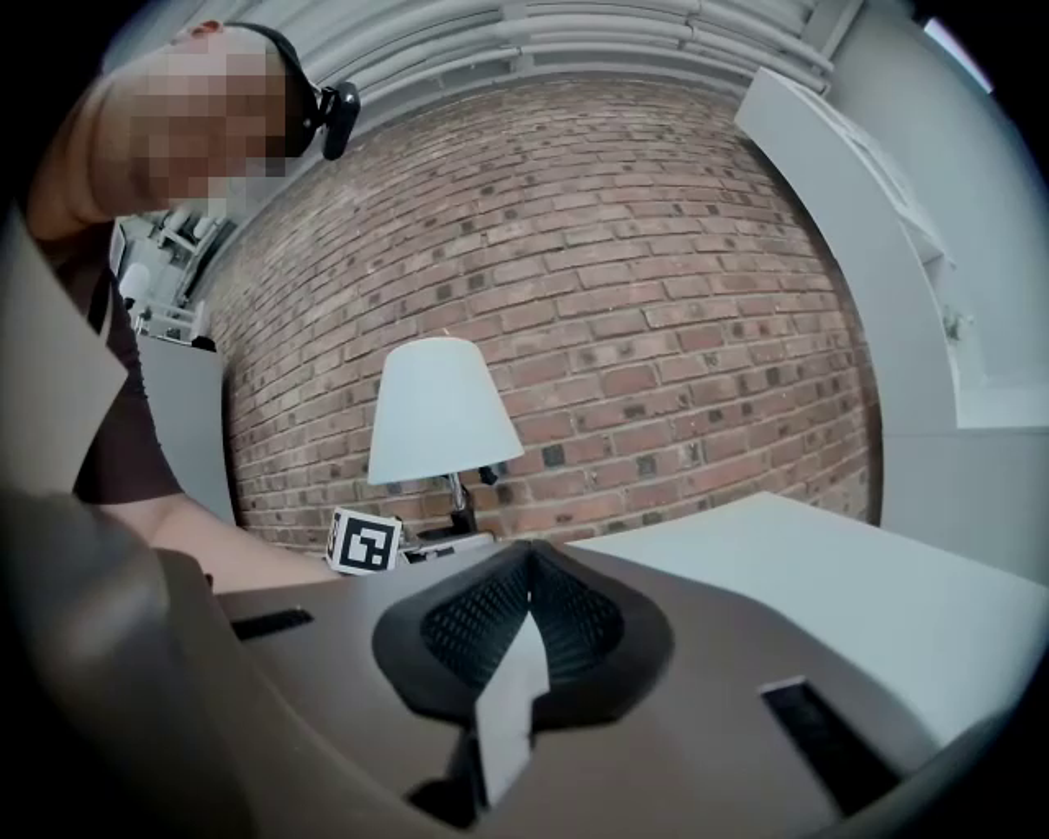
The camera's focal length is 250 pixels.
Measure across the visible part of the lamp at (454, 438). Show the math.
Real size: about 18.6 cm
Edges: (372, 429), (521, 446)
Size in the image = sqrt((521 - 372)^2 + (446 - 429)^2) = 150 px
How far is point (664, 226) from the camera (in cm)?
47.2
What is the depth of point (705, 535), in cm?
34.0
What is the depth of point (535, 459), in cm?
49.0
